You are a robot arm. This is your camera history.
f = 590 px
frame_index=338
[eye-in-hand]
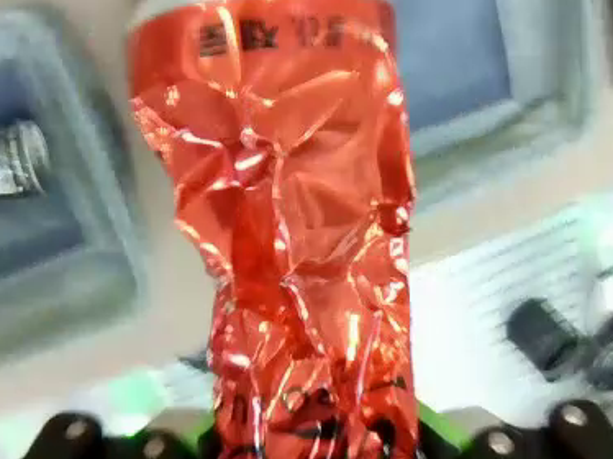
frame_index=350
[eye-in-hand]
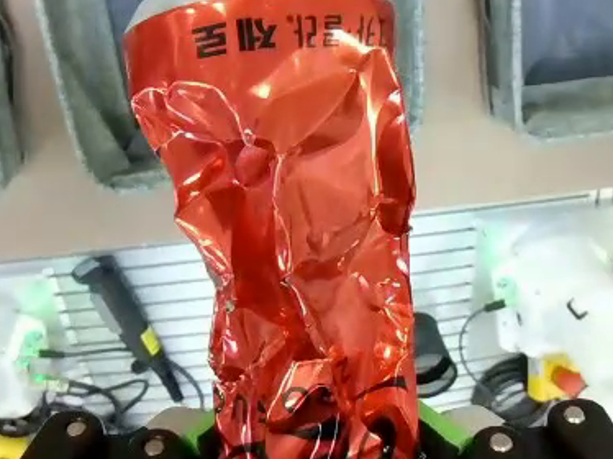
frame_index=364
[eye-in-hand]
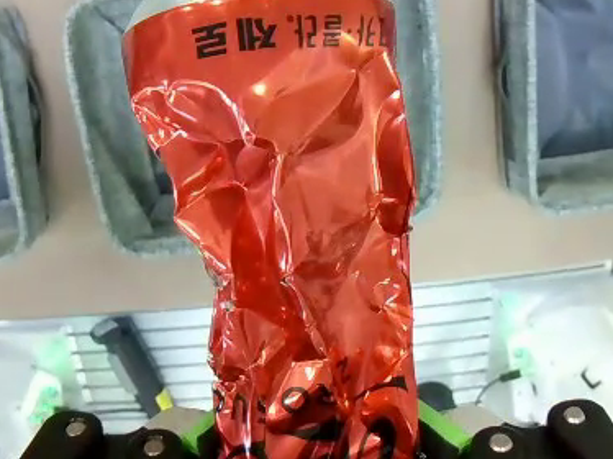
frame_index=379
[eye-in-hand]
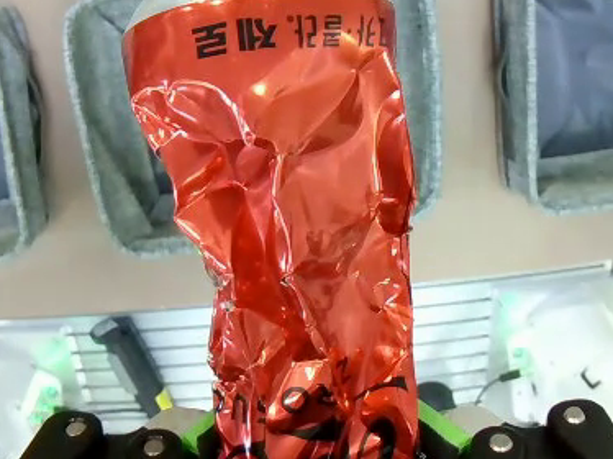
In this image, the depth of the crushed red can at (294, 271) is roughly 96mm.
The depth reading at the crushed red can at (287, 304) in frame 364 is 92mm.
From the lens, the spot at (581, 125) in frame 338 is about 435mm away.
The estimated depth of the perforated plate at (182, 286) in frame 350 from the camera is 786mm.
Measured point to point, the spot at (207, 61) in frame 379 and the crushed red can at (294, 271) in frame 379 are 37mm apart.
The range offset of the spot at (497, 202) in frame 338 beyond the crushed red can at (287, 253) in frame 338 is 437mm.
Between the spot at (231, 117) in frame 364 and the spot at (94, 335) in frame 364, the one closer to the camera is the spot at (231, 117) in frame 364.
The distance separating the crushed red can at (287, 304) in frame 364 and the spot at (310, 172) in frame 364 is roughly 20mm.
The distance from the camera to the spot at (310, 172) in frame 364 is 90mm.
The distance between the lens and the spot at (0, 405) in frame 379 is 675mm.
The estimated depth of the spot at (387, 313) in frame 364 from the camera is 100mm.
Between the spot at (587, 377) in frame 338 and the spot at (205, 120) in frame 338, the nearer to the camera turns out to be the spot at (205, 120) in frame 338.
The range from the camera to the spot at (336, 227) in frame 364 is 92mm.
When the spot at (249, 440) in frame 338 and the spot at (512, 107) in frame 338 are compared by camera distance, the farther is the spot at (512, 107) in frame 338.
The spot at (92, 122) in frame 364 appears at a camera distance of 464mm.
